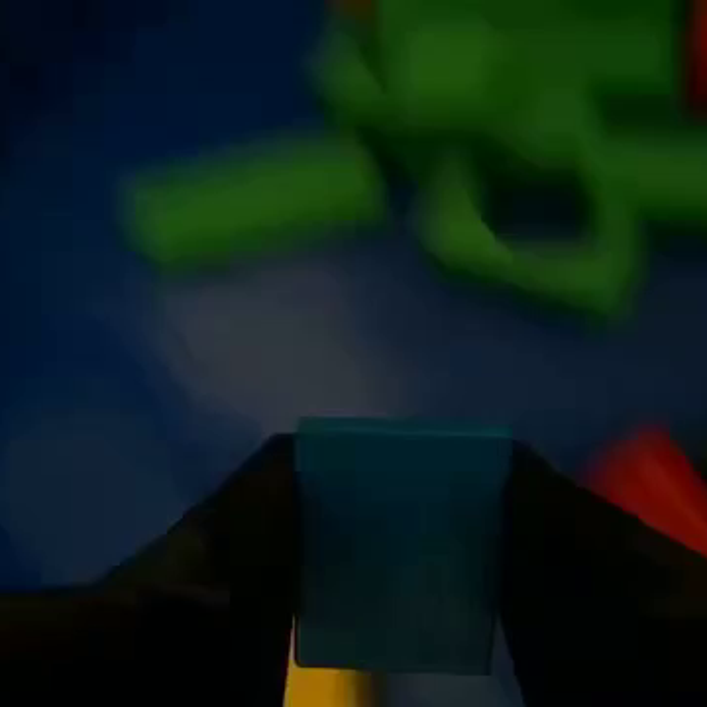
Query: With the gripper opened to 0.05 m, will the blue block @ (399, 480) fit between the fingers? Return a boolean.
Result: true
Query: Which has the lower depth value, the blue block @ (399, 480) or the red block @ (645, 478)? Reply in plain English.
Result: The blue block, it seems.
Query: Measure the green plastic block @ (273, 197) to the blue block @ (399, 480), straight line. Reply in plain English.
Result: It comes to 0.152 m.
Query: Camera distance of the green plastic block @ (273, 197)? Reply in plain English.
Result: About 0.219 m.
